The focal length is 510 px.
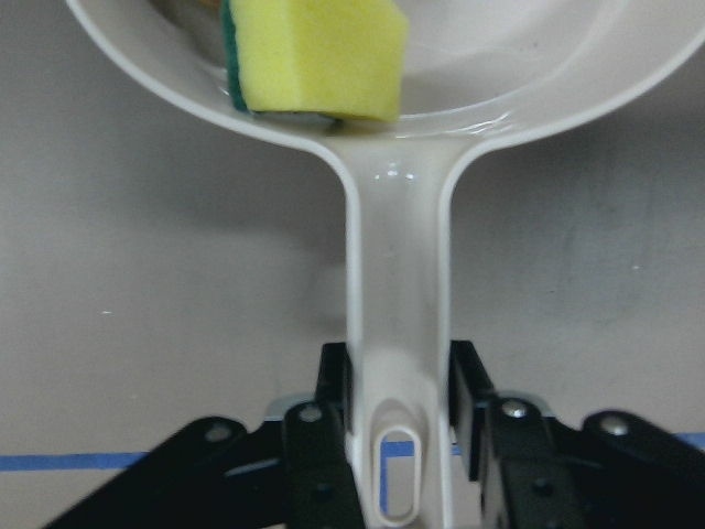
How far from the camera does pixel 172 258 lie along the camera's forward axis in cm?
23.1

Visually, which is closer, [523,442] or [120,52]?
[523,442]

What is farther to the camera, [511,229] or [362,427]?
[511,229]

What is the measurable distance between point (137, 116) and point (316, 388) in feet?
0.507

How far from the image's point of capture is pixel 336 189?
22.7 cm

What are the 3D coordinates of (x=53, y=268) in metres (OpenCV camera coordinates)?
(-0.137, 0.002, 0.229)

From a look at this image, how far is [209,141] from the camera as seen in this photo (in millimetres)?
220

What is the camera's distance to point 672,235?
0.238 metres

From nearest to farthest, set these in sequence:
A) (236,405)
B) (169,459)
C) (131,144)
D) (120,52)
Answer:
(169,459) < (120,52) < (131,144) < (236,405)

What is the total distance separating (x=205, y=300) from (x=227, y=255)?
0.024m

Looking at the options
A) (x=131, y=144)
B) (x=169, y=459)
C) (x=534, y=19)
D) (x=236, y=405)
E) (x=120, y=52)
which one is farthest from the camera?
(x=236, y=405)

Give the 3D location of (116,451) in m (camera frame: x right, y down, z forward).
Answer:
(-0.119, 0.092, 0.250)

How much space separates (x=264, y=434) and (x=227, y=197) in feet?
0.464

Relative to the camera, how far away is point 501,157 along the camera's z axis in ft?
0.744

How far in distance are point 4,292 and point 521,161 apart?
242mm

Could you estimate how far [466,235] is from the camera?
9.22 inches

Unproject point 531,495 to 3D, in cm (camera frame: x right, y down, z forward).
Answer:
(2.8, 3.7, 8.2)

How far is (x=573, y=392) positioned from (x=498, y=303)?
0.204 feet

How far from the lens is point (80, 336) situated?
23.6 cm

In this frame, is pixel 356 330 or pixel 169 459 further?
pixel 356 330

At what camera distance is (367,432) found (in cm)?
15.4

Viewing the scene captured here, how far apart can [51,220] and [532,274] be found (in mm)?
219

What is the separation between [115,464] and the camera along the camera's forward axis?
252mm
